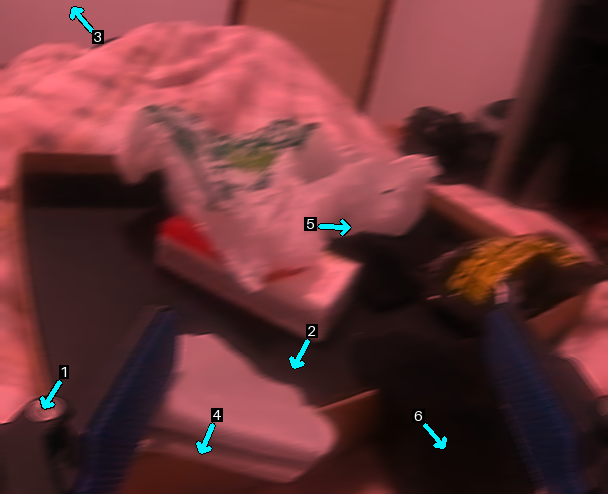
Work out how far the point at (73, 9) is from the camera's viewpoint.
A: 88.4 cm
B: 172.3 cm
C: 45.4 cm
B
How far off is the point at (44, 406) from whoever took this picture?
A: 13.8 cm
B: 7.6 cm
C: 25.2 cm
B
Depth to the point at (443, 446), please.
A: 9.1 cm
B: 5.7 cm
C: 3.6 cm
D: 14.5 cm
D
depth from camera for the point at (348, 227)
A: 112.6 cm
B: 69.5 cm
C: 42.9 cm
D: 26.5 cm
D
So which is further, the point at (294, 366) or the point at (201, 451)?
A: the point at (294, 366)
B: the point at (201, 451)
A
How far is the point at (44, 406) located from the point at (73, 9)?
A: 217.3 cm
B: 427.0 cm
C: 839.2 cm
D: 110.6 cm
A
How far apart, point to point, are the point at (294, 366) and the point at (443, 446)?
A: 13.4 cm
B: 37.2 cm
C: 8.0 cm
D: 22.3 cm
C
